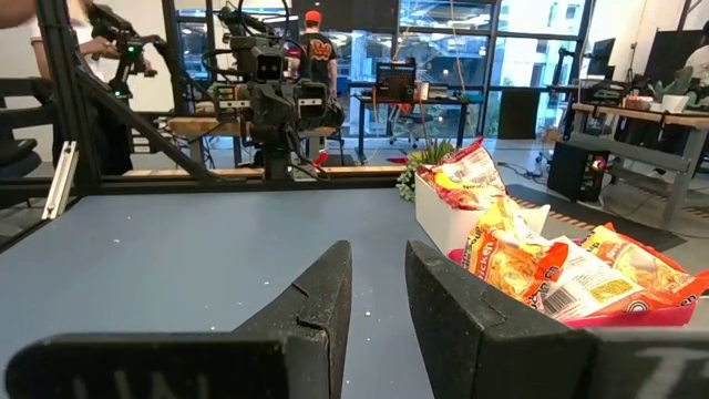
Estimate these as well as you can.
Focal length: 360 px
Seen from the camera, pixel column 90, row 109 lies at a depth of 683 millimeters.
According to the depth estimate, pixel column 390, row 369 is 288 millimeters from the camera.
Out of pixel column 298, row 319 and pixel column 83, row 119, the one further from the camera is pixel column 83, row 119.
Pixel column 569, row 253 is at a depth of 310 millimeters.
